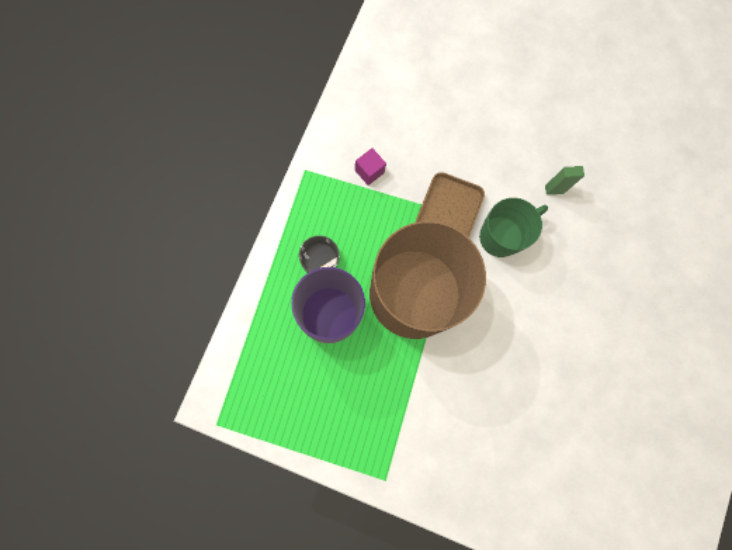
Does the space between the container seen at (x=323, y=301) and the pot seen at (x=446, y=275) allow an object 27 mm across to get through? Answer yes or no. no
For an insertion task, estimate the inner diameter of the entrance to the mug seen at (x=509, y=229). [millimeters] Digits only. 81
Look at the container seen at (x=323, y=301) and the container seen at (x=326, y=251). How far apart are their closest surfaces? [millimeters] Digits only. 13
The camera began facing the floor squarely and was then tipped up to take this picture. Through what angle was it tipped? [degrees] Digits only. 14
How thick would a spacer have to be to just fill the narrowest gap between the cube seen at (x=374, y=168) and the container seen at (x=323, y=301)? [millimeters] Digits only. 182
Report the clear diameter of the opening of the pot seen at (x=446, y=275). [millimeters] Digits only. 149
